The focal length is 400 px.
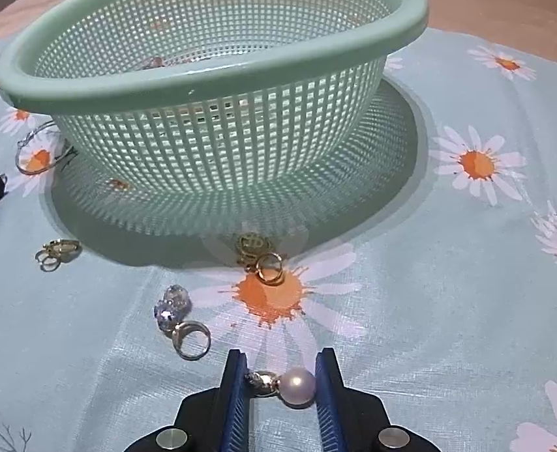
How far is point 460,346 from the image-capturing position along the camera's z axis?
0.12 meters

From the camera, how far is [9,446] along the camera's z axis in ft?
0.34

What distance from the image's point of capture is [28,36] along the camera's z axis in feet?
0.54

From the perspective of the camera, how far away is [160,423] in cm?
10.9

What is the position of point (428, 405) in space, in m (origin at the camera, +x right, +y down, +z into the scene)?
(0.047, 0.055, 0.110)

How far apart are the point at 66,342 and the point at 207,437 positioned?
8.3 cm

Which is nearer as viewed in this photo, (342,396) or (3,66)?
(342,396)

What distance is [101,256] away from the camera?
6.05 inches

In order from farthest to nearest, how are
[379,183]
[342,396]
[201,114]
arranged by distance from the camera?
1. [379,183]
2. [201,114]
3. [342,396]

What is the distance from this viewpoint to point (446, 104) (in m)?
0.22

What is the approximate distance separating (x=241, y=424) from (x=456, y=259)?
0.10 meters

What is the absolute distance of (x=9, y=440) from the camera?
0.10 metres

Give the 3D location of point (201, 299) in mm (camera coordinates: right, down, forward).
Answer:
(-27, 26, 138)

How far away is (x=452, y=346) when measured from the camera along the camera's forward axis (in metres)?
0.12

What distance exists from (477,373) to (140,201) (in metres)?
0.15

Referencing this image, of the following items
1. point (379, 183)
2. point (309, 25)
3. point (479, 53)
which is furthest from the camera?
point (479, 53)

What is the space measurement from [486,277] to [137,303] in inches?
5.23

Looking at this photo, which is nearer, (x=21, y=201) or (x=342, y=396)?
(x=342, y=396)

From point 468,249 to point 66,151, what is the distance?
217 mm

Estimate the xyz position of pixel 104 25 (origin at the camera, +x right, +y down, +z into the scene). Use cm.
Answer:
(-11.0, -13.2, 21.8)

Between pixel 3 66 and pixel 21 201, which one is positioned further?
pixel 21 201

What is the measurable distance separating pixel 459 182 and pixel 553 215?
0.05 m

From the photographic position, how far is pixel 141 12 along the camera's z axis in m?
0.24
